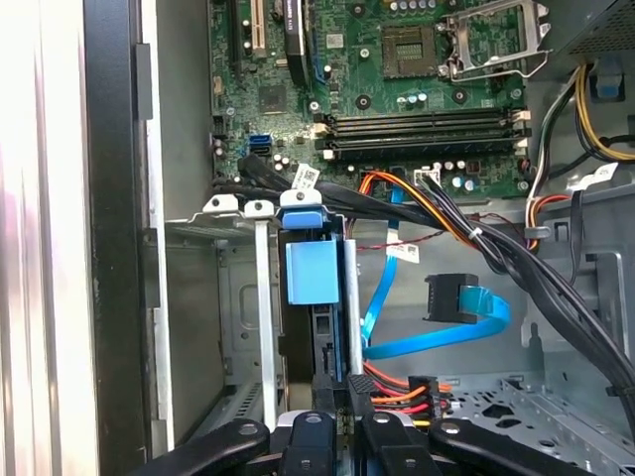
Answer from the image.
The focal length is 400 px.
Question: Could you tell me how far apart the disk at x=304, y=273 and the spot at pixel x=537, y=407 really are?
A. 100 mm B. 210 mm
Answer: B. 210 mm

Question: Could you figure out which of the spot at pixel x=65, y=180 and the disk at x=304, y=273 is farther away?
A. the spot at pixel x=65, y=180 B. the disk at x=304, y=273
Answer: A. the spot at pixel x=65, y=180

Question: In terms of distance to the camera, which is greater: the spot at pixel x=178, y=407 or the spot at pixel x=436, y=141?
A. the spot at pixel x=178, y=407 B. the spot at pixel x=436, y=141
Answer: B. the spot at pixel x=436, y=141

